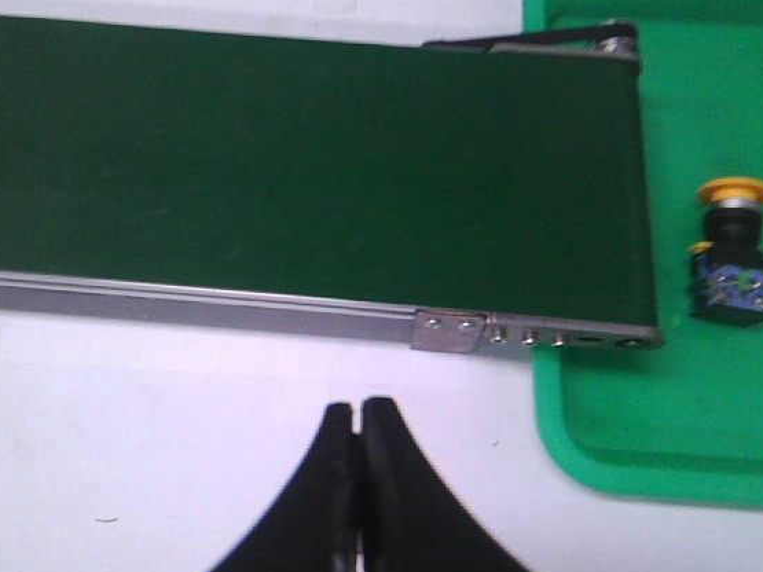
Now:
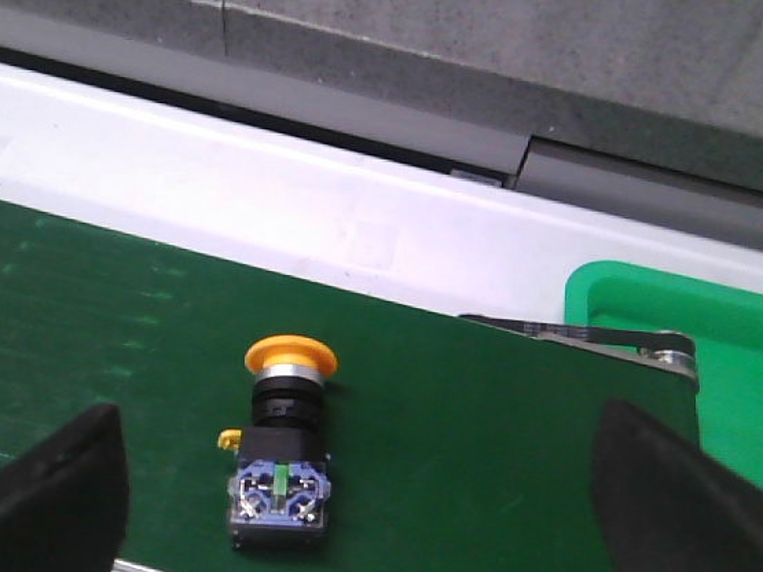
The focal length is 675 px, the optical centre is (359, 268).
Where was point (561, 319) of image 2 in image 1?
[520, 28]
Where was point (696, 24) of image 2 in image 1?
out of view
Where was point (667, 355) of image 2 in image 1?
[611, 44]
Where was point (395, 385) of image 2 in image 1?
[369, 118]
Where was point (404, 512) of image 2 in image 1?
[390, 216]
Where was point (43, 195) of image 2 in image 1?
[12, 0]
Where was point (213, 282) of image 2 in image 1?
[192, 55]
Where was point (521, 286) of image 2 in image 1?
[484, 4]
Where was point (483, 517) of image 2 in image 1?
[454, 209]
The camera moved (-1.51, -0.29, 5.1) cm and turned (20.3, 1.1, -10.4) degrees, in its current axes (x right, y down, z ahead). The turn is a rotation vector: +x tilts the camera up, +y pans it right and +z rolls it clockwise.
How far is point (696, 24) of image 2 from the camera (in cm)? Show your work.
Same point in image 1: out of view, so can't triangulate
Estimated depth ≈ 50.3 cm
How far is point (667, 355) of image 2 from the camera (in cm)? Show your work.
Same point in image 1: (611, 44)
Lens distortion: small
Without the rotation = (611, 44) rotated by (-20.3, -1.1, 10.4) degrees = (600, 335)
Parallax in x = 600 - 667 = -67 px
Pixels from centre = 600 - 359 = 241 px
Depth = (focal length · move right - pixels from centre · move ahead) / parallax = (675 · (-1.51) - 241 · 5.1) / (-67) = (-1019.25 - 1229.1) / (-67) = -2248.35 / (-67) = 33.6 cm
